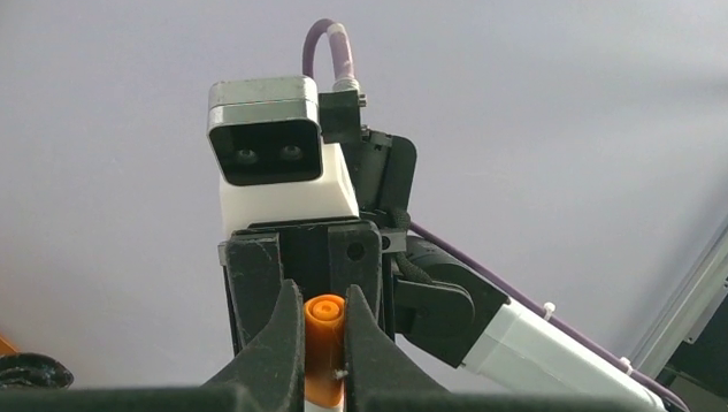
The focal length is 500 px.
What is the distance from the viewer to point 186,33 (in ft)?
2.17

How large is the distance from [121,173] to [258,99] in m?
0.56

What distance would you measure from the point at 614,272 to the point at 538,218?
138mm

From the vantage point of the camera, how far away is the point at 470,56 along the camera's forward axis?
2.229 feet

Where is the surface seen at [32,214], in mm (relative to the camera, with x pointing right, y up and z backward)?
(-462, -12, -660)

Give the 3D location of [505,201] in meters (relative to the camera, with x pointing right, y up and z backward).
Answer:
(0.194, 0.005, -0.694)

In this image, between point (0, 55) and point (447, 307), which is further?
point (0, 55)

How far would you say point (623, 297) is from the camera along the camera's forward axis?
0.72m

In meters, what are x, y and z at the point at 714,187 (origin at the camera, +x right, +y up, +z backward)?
(0.490, 0.026, -0.715)

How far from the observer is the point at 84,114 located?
658mm

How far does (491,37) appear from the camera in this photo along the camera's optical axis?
2.230 feet

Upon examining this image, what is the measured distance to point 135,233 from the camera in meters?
0.67

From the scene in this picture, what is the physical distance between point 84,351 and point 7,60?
41.3 cm

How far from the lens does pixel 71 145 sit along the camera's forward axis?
2.161 ft

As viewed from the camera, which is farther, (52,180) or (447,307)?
(52,180)

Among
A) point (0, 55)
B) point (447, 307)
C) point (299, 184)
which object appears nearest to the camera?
point (299, 184)

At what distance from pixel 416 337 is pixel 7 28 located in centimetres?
69.7

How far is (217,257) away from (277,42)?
0.30 metres

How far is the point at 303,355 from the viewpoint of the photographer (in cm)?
9.1

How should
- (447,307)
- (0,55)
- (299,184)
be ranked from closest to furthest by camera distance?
(299,184) → (447,307) → (0,55)

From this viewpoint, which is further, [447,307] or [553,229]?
[553,229]

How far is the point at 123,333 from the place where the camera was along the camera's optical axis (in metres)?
0.68

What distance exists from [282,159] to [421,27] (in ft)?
1.75
